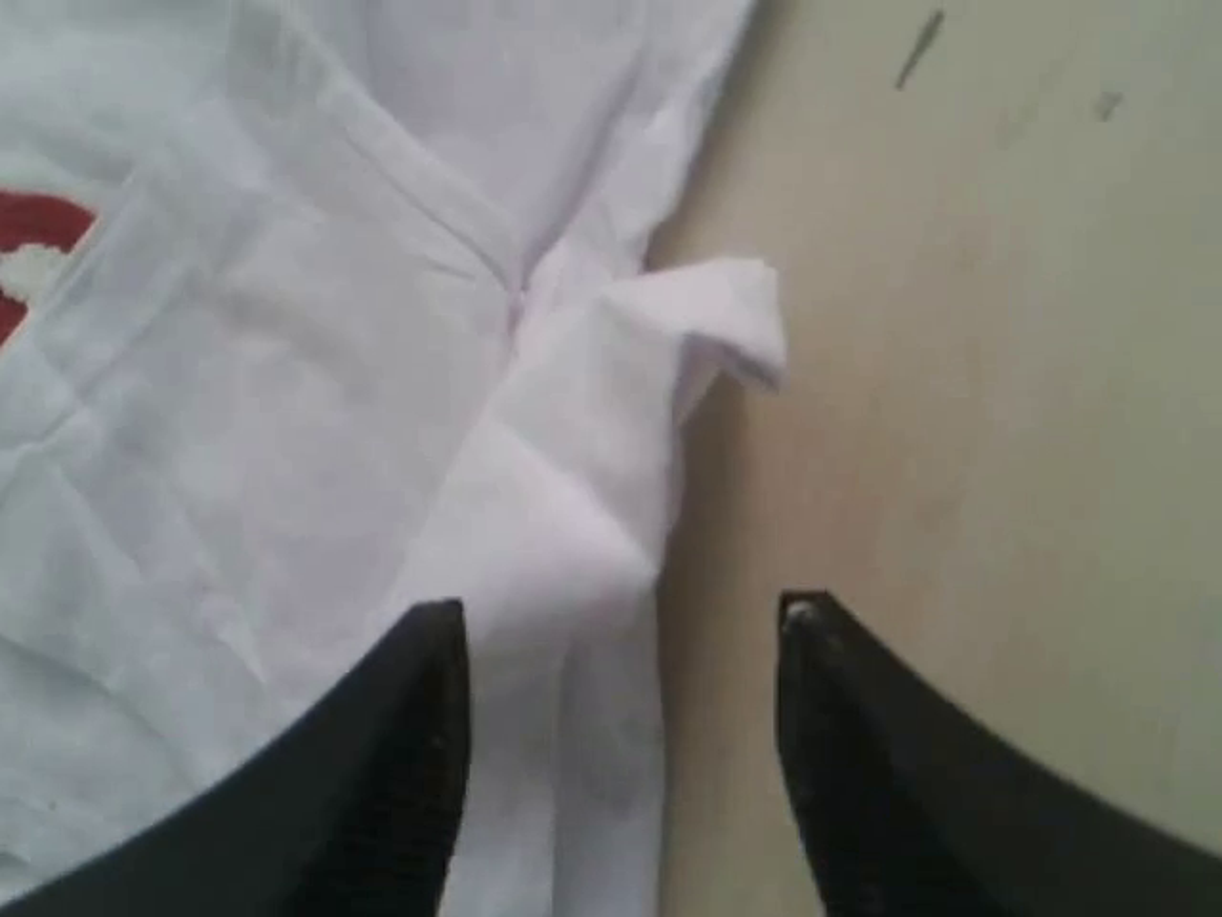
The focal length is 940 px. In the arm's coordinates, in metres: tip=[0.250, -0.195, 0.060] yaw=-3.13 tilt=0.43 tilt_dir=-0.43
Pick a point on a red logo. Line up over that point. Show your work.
Red logo: pixel (31, 239)
Spot straight below the gripper: (762, 510)
Error right in the image ≈ -0.178 m
Error up in the image ≈ 0.054 m
Image right, in the arm's axes = (cos(yaw), sin(yaw)) = (cos(-3.13), sin(-3.13)) = (-1.000, -0.012)
Image up, in the arm's axes = (-sin(yaw), cos(yaw)) = (0.012, -1.000)
Move = error right * image right + error up * image up = -0.178 * (-1.000, -0.012) + 0.054 * (0.012, -1.000) = (0.179, -0.052) m
Target = tip + move = (0.250, -0.195) + (0.179, -0.052) = (0.429, -0.247) m
Length of the move = sqrt(0.179^2 + (-0.052)^2) = 0.186 m
Lined up before the move (within 0.02 m)? 0.186 >= 0.02, so no
